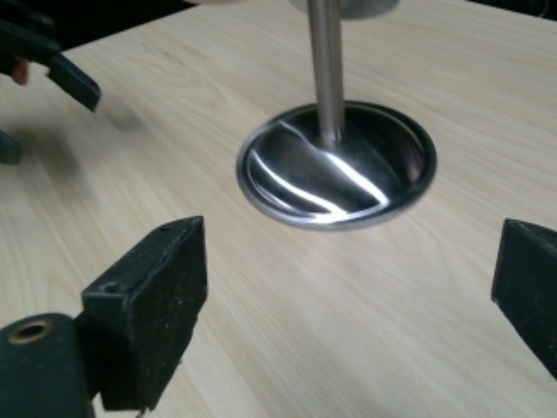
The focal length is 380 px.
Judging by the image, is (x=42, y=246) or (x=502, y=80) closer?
(x=42, y=246)

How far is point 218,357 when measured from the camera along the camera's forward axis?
0.19 metres

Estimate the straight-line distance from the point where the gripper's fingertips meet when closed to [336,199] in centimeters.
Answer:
13.6

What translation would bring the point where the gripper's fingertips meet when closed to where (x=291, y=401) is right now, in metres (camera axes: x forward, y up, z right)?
(0.058, -0.080, -0.013)

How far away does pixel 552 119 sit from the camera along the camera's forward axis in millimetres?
278

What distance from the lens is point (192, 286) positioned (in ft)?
0.29

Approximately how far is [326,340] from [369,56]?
0.31 m

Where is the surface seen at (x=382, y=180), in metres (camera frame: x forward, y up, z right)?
(0.250, 0.019, 0.070)

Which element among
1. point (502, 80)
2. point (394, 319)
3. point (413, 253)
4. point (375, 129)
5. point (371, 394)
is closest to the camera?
point (371, 394)

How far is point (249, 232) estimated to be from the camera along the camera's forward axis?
0.796ft

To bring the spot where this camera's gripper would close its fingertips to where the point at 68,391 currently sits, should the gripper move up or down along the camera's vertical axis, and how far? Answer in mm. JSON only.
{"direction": "down", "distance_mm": 16}

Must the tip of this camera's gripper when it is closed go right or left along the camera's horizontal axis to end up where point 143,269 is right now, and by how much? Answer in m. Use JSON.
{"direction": "left", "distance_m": 0.044}

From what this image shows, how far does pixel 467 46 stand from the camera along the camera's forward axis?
37.7 centimetres

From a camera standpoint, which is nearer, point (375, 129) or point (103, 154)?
point (375, 129)

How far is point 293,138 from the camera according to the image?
0.29 metres

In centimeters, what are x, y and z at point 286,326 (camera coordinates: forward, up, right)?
(19.5, -6.0, 0.5)

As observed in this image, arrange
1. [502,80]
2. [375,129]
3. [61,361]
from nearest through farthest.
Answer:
[61,361] < [375,129] < [502,80]

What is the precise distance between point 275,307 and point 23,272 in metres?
0.16

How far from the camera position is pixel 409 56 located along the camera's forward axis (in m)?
0.38

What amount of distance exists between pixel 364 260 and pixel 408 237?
0.03 meters

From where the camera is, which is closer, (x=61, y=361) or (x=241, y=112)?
(x=61, y=361)

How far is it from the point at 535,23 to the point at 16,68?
0.51 metres

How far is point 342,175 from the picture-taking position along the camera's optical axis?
0.26 m

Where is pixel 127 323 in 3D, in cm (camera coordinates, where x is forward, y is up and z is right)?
(6.4, -1.9, -2.4)

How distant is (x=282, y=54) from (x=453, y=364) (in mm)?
350

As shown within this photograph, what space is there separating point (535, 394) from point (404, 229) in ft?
0.34

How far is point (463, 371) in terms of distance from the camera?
0.17 metres
